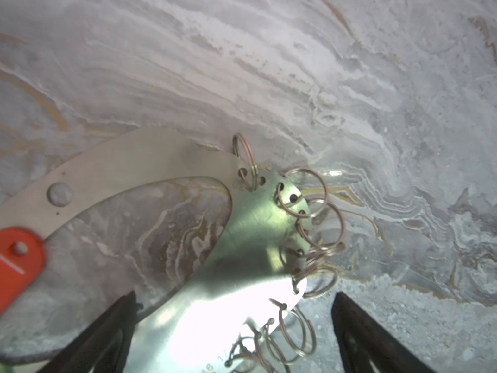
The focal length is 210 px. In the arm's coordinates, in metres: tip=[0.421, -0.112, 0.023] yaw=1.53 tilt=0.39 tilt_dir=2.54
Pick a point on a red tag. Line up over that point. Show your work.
Red tag: at (1, 266)
Going straight down, the gripper lands at: (226, 288)
Gap right in the image ≈ -0.088 m
Gap up in the image ≈ 0.022 m
Image right, in the arm's axes = (cos(yaw), sin(yaw)) = (cos(1.53), sin(1.53)) = (0.041, 0.999)
Image up, in the arm's axes = (-sin(yaw), cos(yaw)) = (-0.999, 0.041)
Move = gap right × image right + gap up × image up = -0.088 × (0.041, 0.999) + 0.022 × (-0.999, 0.041) = (-0.026, -0.087) m
Target = tip + move = (0.421, -0.112) + (-0.026, -0.087) = (0.395, -0.199) m
Distance to move = √((-0.026)² + (-0.087)²) = 0.091 m
Already lined up (within 0.02 m)? 0.091 ≥ 0.02, so no
